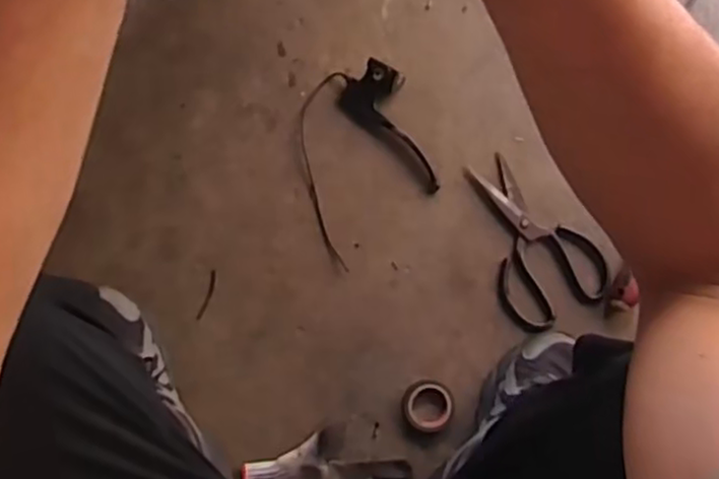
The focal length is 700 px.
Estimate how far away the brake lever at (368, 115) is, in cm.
85.5
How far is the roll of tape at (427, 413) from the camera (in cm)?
83.1
